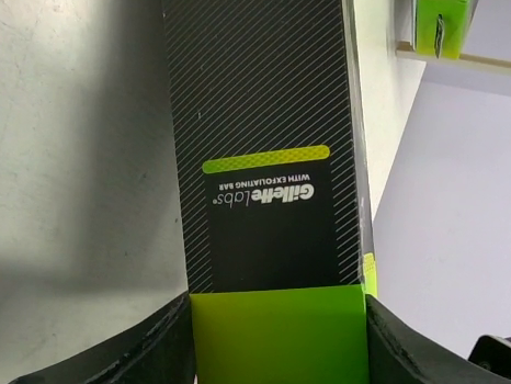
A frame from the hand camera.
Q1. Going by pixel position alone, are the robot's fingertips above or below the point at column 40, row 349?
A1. Above

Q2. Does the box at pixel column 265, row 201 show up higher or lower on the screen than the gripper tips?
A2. Higher

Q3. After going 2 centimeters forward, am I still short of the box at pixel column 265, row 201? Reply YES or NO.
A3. NO

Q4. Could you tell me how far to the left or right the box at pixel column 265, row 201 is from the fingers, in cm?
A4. Left by 0.4 centimeters

